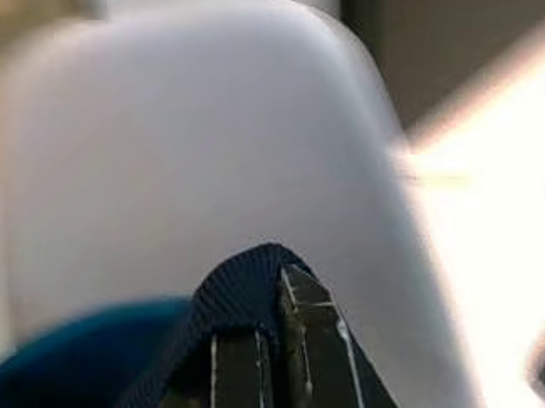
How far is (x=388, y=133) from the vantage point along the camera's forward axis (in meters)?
0.446

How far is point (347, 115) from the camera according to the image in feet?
1.442

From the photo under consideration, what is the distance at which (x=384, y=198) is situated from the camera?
17.97 inches

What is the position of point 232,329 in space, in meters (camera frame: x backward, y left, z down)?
(-0.082, 0.005, 0.015)

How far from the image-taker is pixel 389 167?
0.454m

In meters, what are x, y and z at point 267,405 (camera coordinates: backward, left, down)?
(-0.074, 0.001, 0.022)

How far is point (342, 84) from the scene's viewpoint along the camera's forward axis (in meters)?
0.434

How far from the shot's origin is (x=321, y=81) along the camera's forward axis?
1.426 feet

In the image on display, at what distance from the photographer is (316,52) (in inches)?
16.98

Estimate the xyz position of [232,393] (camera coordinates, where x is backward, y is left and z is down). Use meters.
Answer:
(-0.074, 0.004, 0.021)

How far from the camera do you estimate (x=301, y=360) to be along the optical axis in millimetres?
77

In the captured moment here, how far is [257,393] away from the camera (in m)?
0.074
